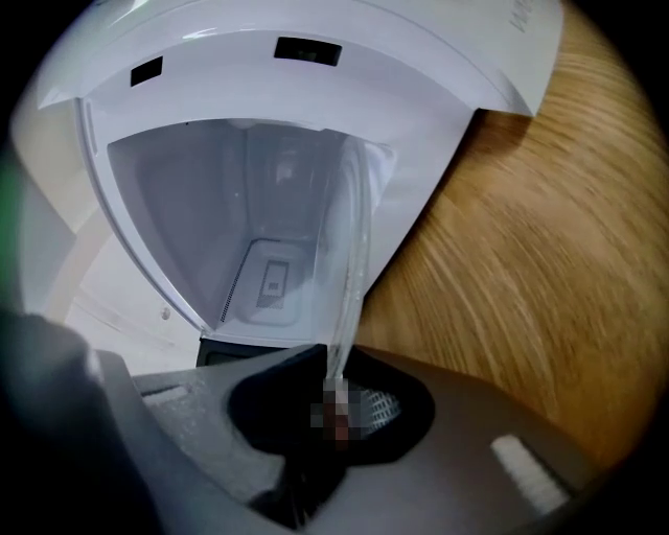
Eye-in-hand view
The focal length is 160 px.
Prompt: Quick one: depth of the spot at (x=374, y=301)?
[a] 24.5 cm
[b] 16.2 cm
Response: b

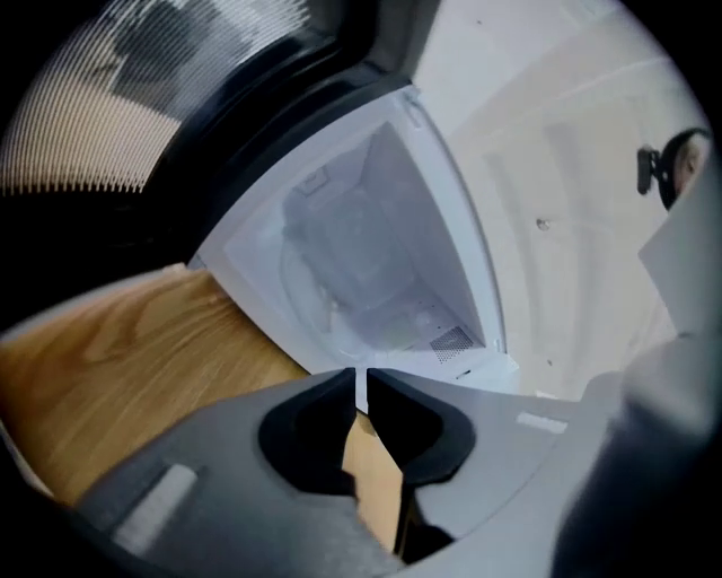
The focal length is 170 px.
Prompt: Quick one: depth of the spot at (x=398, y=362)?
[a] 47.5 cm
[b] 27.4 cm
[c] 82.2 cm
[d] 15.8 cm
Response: b

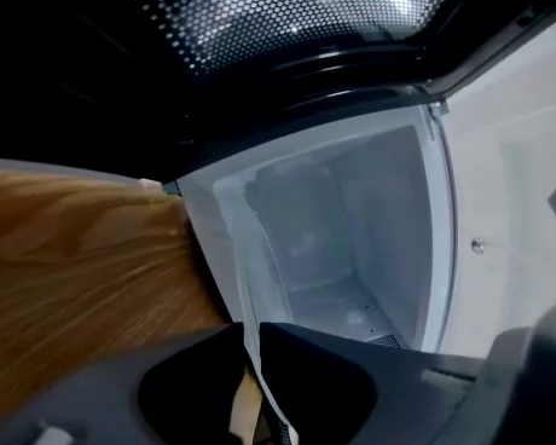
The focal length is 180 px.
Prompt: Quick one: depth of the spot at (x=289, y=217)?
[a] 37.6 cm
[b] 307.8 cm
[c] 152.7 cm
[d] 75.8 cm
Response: a

